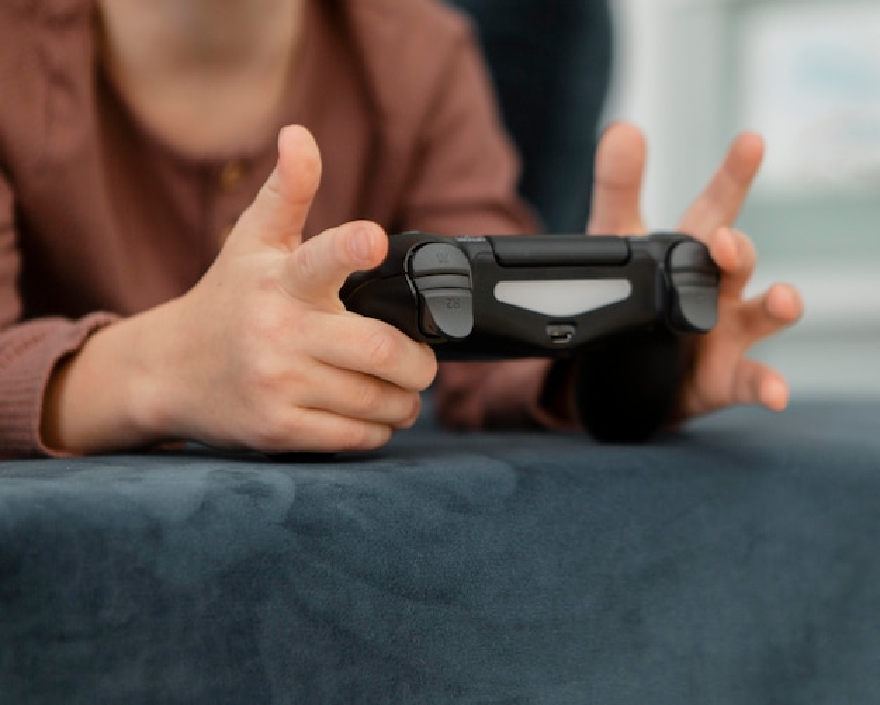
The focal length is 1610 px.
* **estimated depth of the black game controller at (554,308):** 63 cm
